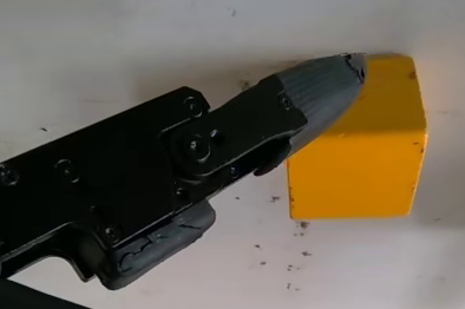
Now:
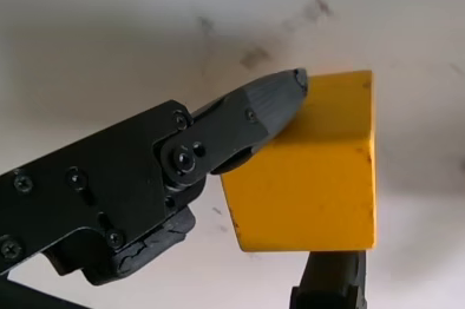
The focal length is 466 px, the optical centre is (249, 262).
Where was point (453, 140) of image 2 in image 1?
out of view
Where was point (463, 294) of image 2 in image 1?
out of view
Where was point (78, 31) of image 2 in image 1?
[139, 92]
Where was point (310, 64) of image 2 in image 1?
hidden
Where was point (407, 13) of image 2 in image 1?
[428, 66]
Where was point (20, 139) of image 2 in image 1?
hidden
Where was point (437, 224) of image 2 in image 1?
out of view
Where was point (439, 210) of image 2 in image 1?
out of view
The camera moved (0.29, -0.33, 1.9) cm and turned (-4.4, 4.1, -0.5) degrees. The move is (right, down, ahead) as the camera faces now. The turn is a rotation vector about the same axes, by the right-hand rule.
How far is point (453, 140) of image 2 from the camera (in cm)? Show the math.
Match in image 1: out of view, so can't triangulate
Depth ≈ 22.1 cm
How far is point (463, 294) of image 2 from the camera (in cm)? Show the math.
Match in image 1: out of view, so can't triangulate
Depth ≈ 35.8 cm
